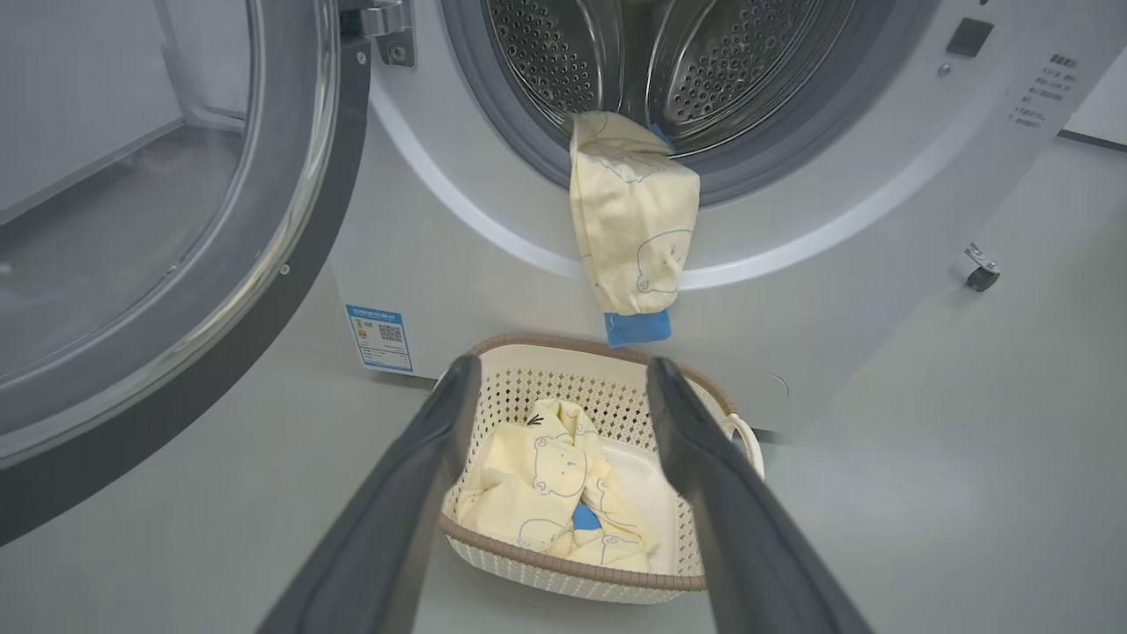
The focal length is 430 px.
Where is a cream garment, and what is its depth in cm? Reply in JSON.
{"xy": [636, 192], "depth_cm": 36.8}
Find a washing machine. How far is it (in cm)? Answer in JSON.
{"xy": [863, 137], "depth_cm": 33.3}
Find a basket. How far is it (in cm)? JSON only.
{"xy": [581, 372], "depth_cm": 50.0}
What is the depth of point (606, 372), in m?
0.495
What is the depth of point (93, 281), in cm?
19.6
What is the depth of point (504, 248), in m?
0.413
